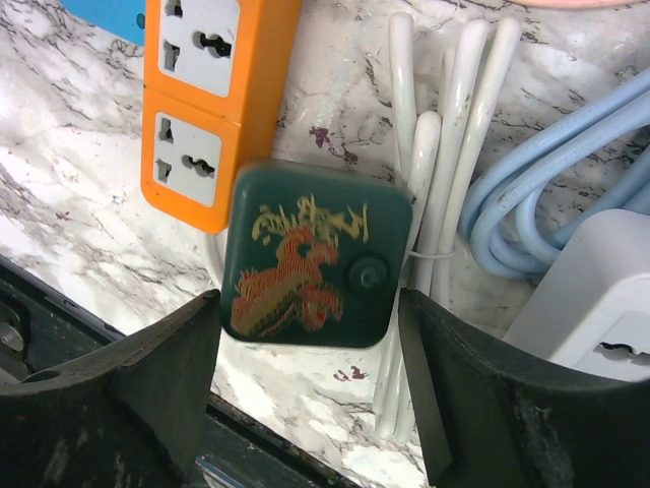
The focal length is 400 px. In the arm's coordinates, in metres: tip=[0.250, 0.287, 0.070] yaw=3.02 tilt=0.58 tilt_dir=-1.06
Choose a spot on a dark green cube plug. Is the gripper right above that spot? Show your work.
Dark green cube plug: at (319, 234)
Spot straight below the gripper: (312, 299)
Error right in the picture: about 0.008 m
Error up in the picture: about 0.031 m
Picture right, in the arm's axes = (cos(yaw), sin(yaw)) = (cos(3.02), sin(3.02)) = (-0.993, 0.121)
Picture up, in the arm's axes = (-sin(yaw), cos(yaw)) = (-0.121, -0.993)
Move = error right * picture right + error up * picture up = 0.008 * (-0.993, 0.121) + 0.031 * (-0.121, -0.993) = (-0.012, -0.030) m
Target = tip + move = (0.250, 0.287) + (-0.012, -0.030) = (0.238, 0.257) m
Distance to move = sqrt((-0.012)^2 + (-0.030)^2) = 0.032 m
Lined up (within 0.02 m)? 0.032 >= 0.02, so no
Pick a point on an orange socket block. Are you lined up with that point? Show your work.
Orange socket block: at (217, 55)
Spot straight below the gripper: (312, 299)
Error right in the picture: about -0.046 m
Error up in the picture: about 0.085 m
Picture right, in the arm's axes = (cos(yaw), sin(yaw)) = (cos(3.02), sin(3.02)) = (-0.993, 0.121)
Picture up, in the arm's axes = (-sin(yaw), cos(yaw)) = (-0.121, -0.993)
Move = error right * picture right + error up * picture up = -0.046 * (-0.993, 0.121) + 0.085 * (-0.121, -0.993) = (0.035, -0.090) m
Target = tip + move = (0.250, 0.287) + (0.035, -0.090) = (0.285, 0.197) m
Distance to move = sqrt(0.035^2 + (-0.090)^2) = 0.097 m
Lined up (within 0.02 m)? 0.097 >= 0.02, so no
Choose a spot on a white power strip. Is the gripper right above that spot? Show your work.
White power strip: at (583, 320)
Spot straight below the gripper: (312, 299)
Error right in the picture: about 0.087 m
Error up in the picture: about 0.011 m (measured parallel to the ground, though from here the point appears below the landing spot)
Picture right, in the arm's axes = (cos(yaw), sin(yaw)) = (cos(3.02), sin(3.02)) = (-0.993, 0.121)
Picture up, in the arm's axes = (-sin(yaw), cos(yaw)) = (-0.121, -0.993)
Move = error right * picture right + error up * picture up = 0.087 * (-0.993, 0.121) + 0.011 * (-0.121, -0.993) = (-0.088, 0.000) m
Target = tip + move = (0.250, 0.287) + (-0.088, 0.000) = (0.162, 0.287) m
Distance to move = sqrt((-0.088)^2 + 0.000^2) = 0.088 m
Lined up (within 0.02 m)? 0.088 >= 0.02, so no
